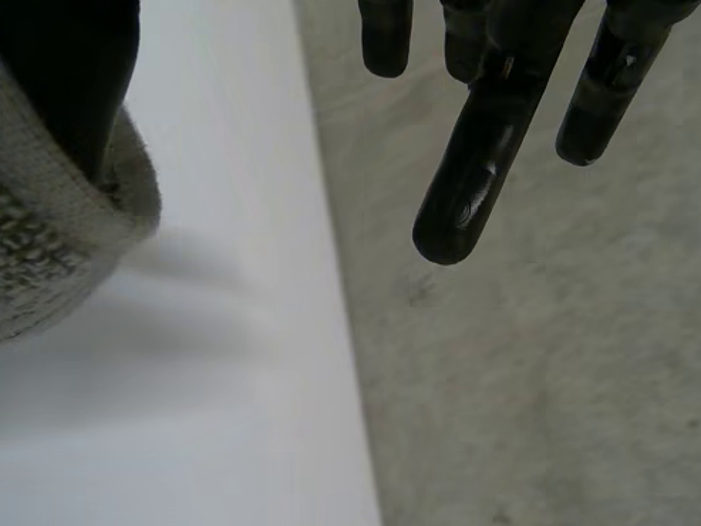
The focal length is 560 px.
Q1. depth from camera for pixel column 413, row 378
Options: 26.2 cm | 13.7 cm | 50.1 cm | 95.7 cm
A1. 50.1 cm

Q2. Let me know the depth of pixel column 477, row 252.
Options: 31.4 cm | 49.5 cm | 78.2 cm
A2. 49.5 cm

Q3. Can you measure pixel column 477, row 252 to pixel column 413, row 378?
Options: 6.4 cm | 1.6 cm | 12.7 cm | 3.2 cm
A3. 12.7 cm

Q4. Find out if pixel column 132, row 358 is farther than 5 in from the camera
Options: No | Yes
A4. Yes

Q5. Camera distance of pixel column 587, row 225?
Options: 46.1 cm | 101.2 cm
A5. 46.1 cm

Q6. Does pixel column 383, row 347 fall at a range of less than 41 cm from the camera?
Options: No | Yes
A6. No

